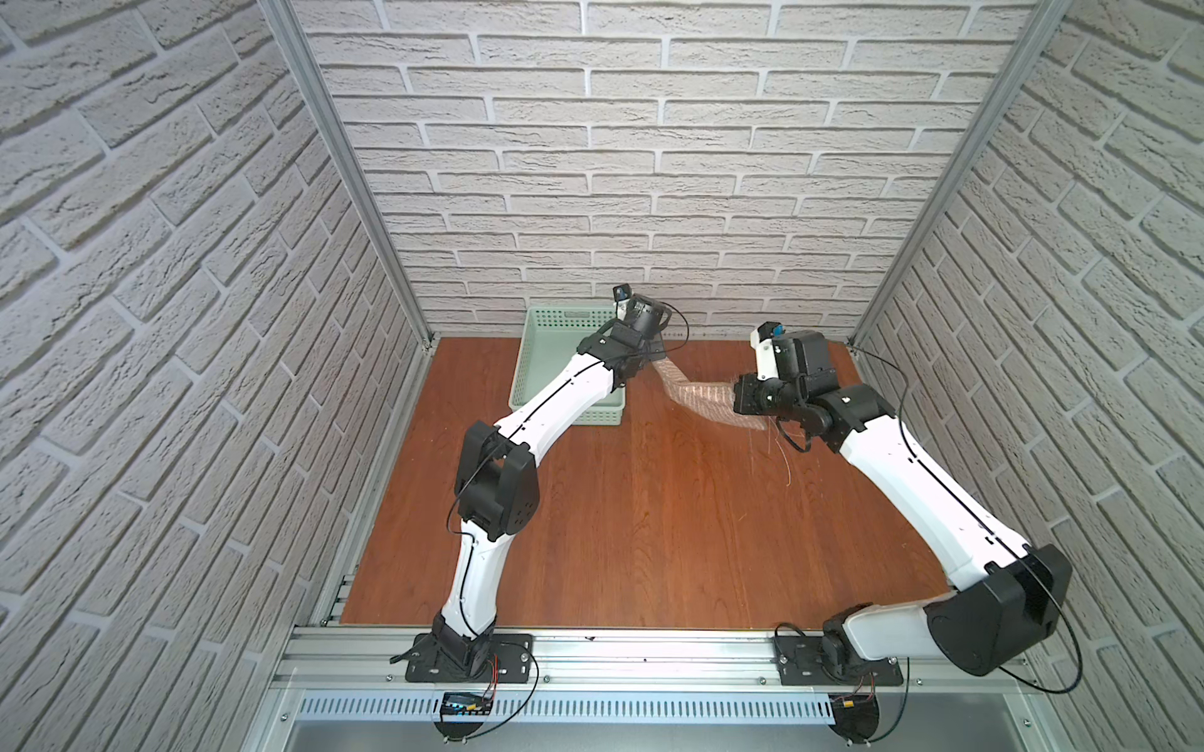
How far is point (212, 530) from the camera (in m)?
0.617
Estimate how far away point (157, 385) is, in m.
0.533
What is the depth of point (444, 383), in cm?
113.7
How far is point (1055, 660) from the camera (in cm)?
70.6
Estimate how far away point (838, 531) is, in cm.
91.2
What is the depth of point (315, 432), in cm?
82.1
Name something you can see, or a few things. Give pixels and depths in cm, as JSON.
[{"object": "aluminium front rail frame", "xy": [675, 675], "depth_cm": 75.2}]
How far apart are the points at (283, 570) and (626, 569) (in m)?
0.581
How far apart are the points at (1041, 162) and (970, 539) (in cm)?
67.2
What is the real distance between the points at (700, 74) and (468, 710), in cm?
112.8
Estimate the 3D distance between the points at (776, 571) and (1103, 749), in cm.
47.2
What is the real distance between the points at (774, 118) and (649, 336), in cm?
49.2
